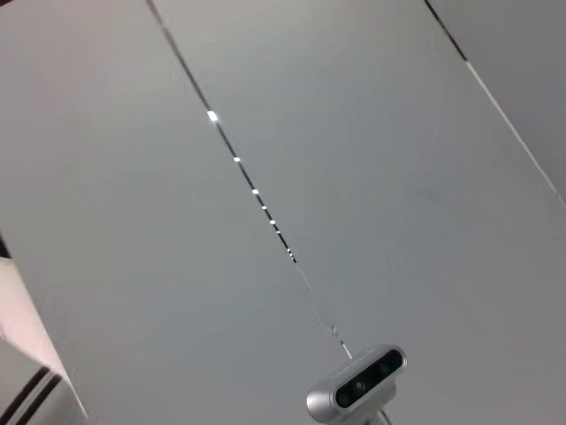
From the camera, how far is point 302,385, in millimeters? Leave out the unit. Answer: 813
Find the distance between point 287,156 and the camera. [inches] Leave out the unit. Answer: 34
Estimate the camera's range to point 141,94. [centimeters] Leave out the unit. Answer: 90
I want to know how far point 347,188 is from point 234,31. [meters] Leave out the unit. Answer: 0.33
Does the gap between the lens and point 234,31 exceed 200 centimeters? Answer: No.
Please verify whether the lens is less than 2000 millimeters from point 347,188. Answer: Yes.
